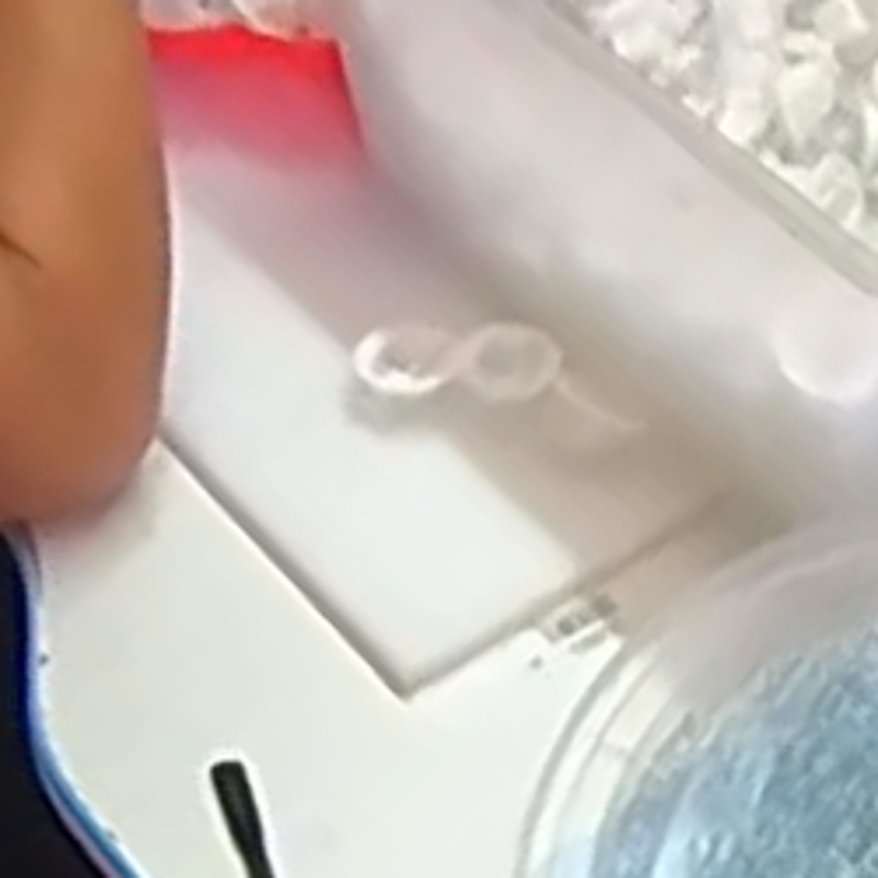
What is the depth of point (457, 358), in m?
0.661
